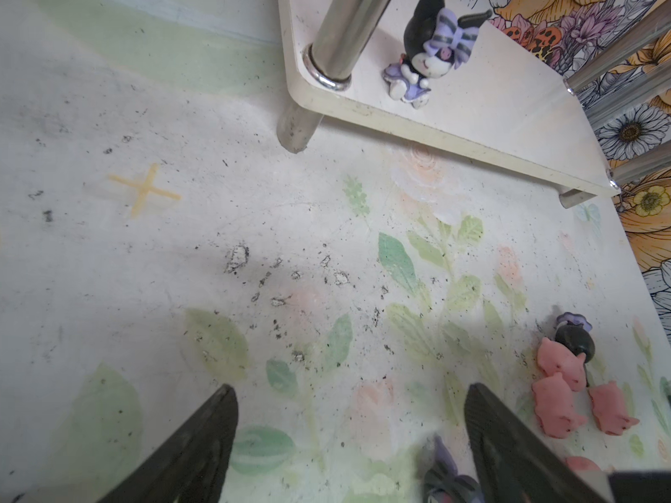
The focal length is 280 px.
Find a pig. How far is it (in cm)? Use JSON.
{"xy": [555, 413], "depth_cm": 24.6}
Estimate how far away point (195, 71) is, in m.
0.194
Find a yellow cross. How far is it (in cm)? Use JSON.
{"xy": [144, 187], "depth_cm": 15.5}
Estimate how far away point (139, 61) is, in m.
0.176
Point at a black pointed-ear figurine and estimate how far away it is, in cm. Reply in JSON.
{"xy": [438, 35], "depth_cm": 15.2}
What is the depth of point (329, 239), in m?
0.205
